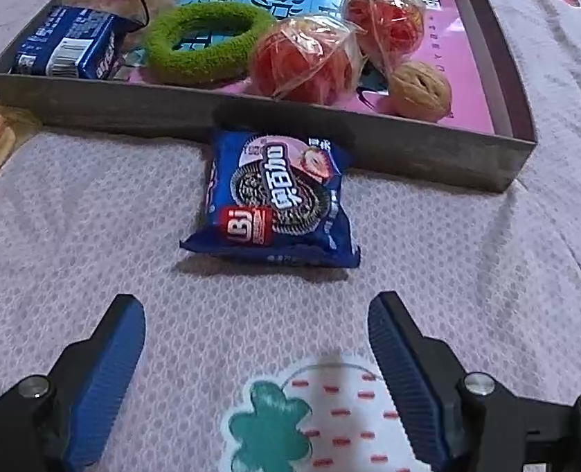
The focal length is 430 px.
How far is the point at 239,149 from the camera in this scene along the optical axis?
17.6cm

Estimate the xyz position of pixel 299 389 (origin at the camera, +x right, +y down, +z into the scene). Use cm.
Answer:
(0.4, 5.3, 14.0)

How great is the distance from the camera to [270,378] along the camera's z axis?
0.142m

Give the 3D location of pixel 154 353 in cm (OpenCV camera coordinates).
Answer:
(-4.8, 4.3, 14.4)

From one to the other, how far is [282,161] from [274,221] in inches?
1.20

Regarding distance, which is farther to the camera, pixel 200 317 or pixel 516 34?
pixel 516 34

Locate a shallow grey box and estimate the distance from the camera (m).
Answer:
[222,116], 0.188 m

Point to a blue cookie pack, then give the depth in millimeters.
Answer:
(73, 46), 197 millimeters

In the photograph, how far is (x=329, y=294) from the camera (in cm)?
16.6

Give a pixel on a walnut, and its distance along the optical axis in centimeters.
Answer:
(421, 91), 19.5 centimeters

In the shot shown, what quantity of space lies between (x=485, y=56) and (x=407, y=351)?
0.760 ft

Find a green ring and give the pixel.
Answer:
(205, 43)

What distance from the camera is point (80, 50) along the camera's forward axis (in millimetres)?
196

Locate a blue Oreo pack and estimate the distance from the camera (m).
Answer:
(278,202), 0.161 m

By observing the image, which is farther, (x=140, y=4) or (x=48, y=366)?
(x=140, y=4)

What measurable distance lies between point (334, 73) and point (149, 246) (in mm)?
108

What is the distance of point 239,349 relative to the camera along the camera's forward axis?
148 mm

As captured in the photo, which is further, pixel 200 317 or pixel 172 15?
pixel 172 15

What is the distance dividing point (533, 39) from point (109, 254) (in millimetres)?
350

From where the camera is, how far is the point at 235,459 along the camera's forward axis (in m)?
0.124

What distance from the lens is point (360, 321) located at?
0.522 ft

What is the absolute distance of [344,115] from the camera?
0.178m
